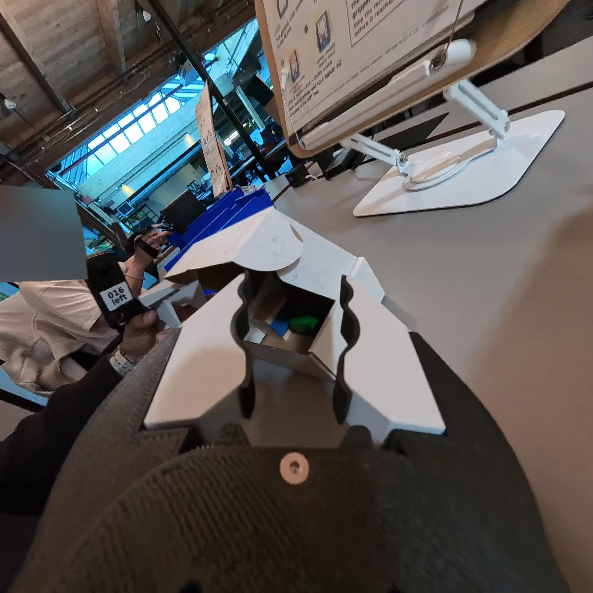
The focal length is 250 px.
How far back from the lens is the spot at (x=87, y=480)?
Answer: Approximately 5.1 centimeters
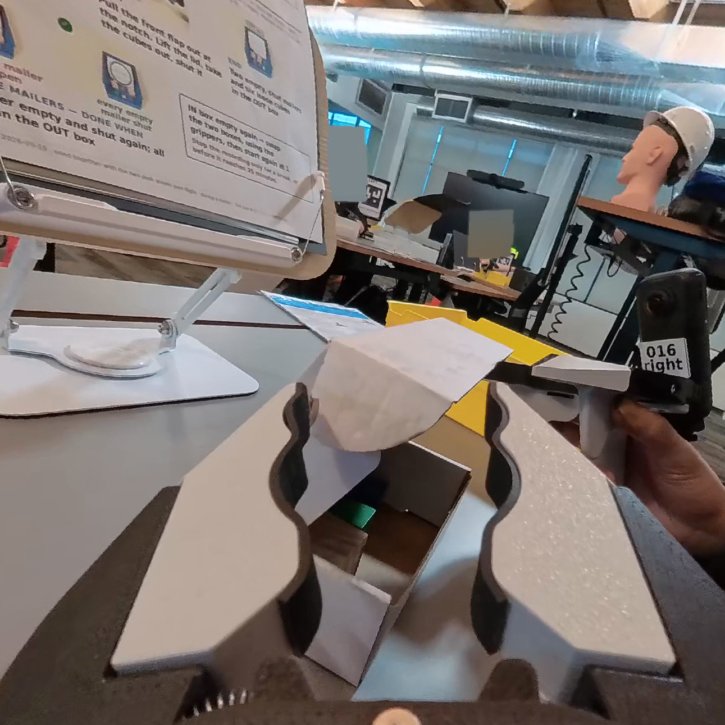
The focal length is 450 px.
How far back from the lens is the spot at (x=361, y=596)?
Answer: Approximately 17.4 centimeters
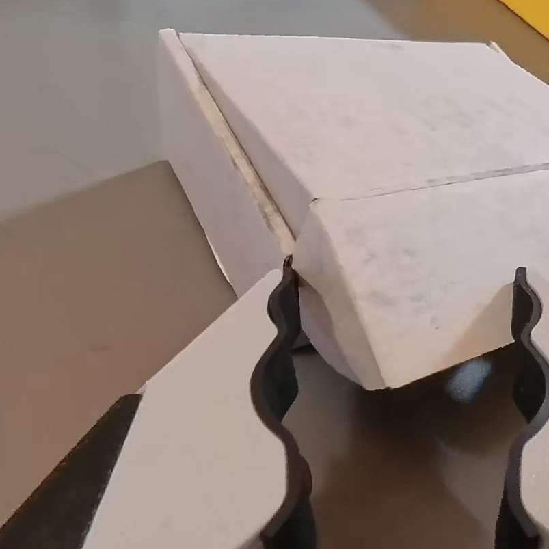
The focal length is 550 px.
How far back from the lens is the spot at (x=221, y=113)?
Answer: Approximately 18.6 centimeters
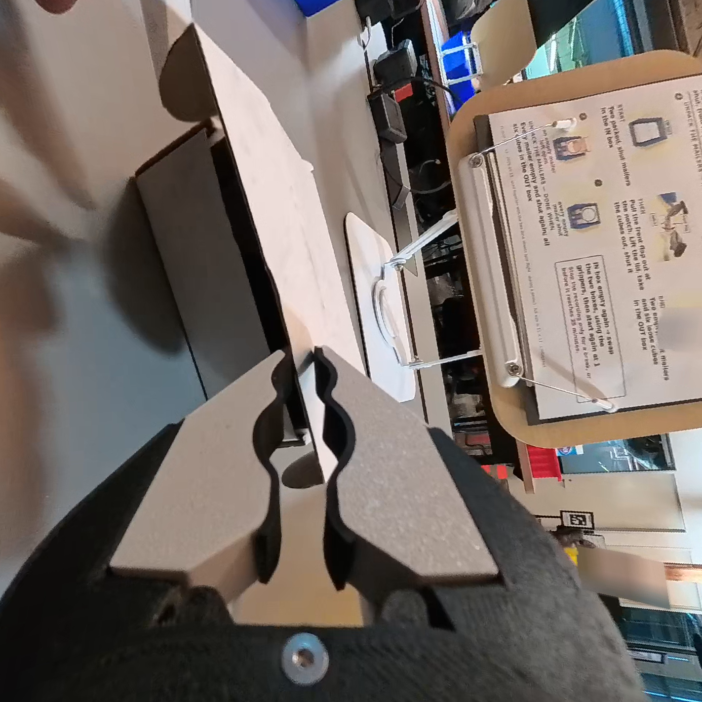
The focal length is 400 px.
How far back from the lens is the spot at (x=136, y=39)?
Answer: Approximately 22.2 centimeters
